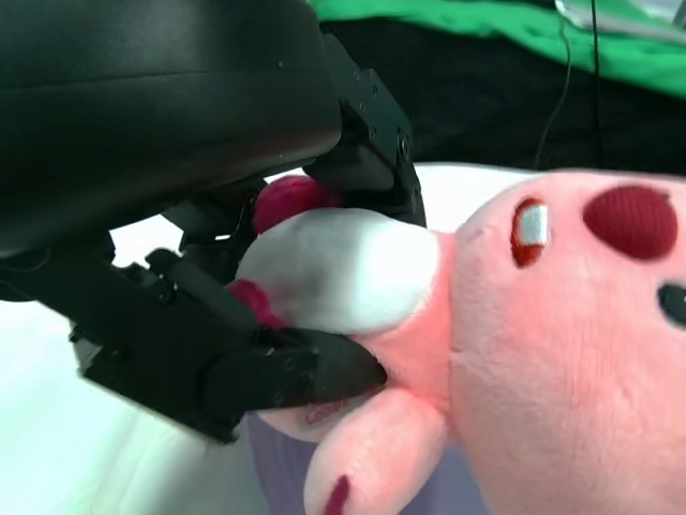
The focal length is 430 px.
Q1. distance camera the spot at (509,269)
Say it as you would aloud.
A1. four inches

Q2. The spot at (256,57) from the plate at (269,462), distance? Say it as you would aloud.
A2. seven inches

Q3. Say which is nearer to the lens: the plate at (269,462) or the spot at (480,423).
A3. the spot at (480,423)

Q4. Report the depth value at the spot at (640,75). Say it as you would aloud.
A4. twenty-six inches

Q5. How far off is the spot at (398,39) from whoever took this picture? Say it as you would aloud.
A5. thirty-one inches

